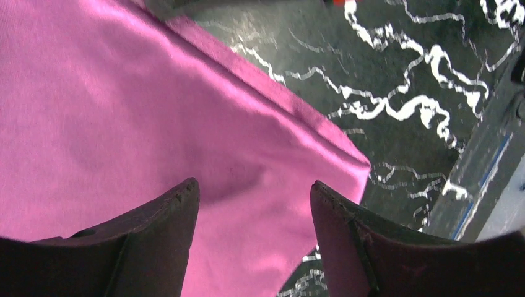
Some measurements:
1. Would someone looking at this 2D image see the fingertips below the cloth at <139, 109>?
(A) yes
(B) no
A
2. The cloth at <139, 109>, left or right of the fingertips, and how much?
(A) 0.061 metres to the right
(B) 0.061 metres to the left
B
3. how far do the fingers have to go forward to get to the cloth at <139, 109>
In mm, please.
26 millimetres.
